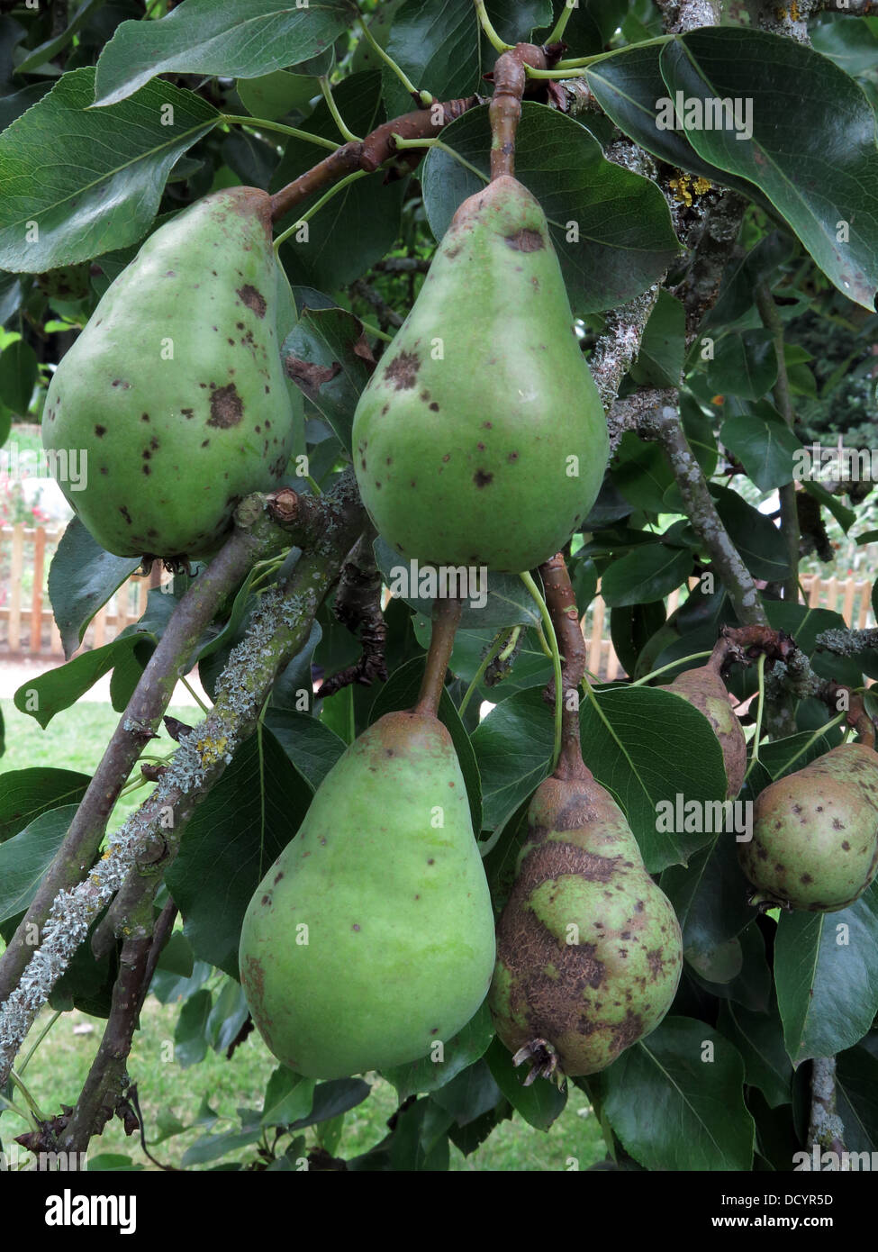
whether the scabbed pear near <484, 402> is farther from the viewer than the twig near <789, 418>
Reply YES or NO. NO
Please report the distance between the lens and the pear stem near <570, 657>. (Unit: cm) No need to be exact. around 41cm
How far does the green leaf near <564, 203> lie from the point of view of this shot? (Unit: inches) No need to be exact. around 16in
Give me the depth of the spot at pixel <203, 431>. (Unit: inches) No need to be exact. around 14in
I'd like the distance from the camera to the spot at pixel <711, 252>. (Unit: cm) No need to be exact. around 63cm
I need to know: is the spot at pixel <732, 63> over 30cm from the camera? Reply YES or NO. YES
